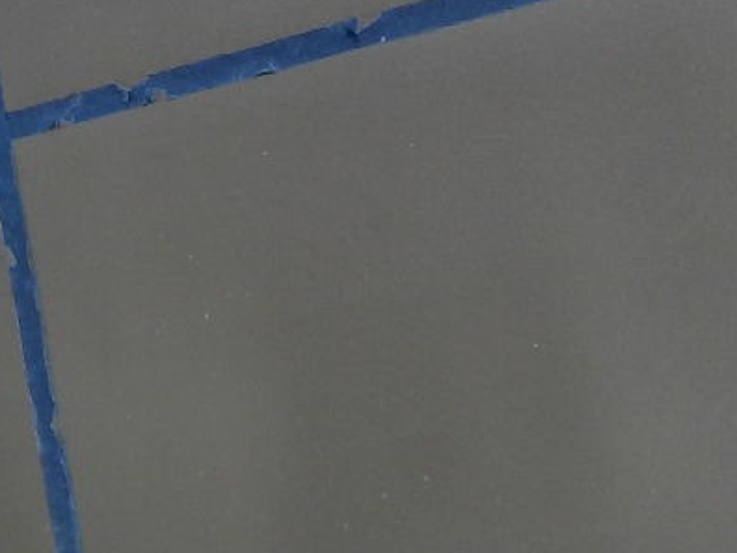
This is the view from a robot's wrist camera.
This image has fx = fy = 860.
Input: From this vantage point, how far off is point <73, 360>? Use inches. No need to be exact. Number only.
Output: 11
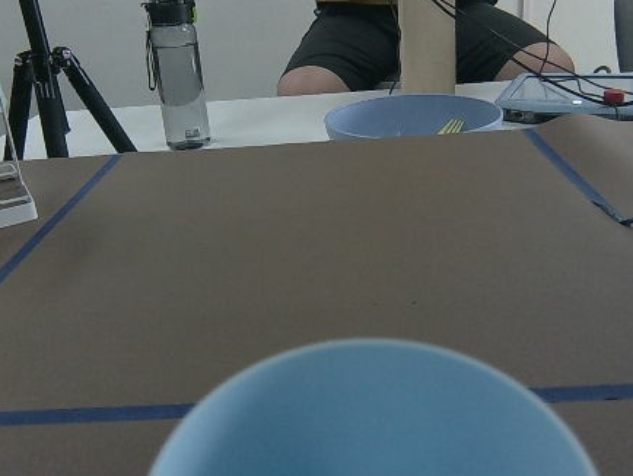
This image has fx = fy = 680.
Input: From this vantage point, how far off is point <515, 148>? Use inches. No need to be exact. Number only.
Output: 24
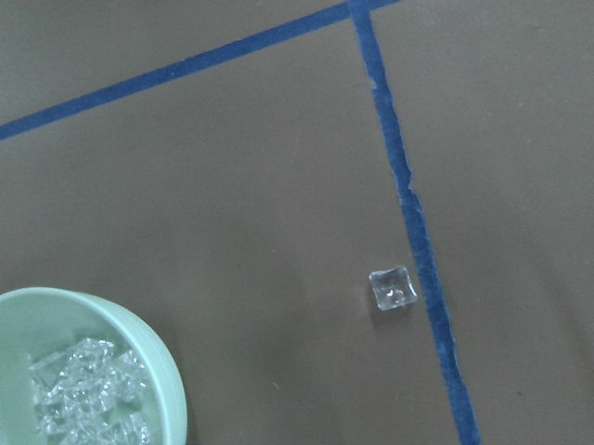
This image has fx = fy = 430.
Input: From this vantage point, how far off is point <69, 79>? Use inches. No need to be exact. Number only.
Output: 11
